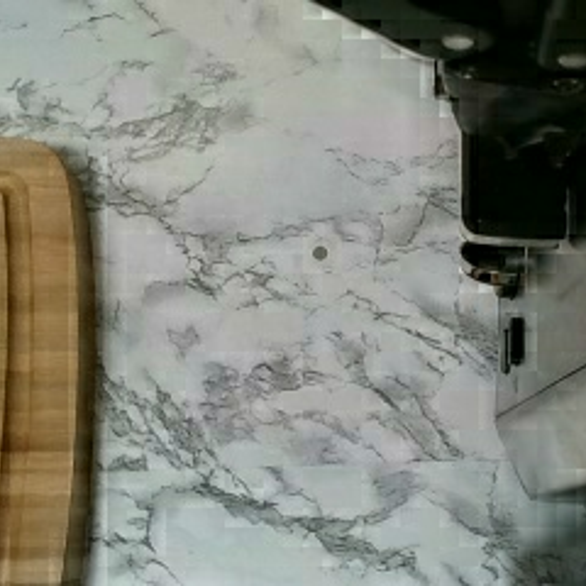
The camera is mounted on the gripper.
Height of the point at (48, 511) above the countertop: 1.8 cm
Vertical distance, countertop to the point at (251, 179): 0.0 cm
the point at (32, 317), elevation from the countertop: 1.8 cm
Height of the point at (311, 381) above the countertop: 0.0 cm
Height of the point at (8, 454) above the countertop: 1.8 cm
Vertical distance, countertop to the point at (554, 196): 12.1 cm
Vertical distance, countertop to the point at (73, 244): 1.9 cm
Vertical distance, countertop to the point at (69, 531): 1.5 cm
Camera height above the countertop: 29.9 cm
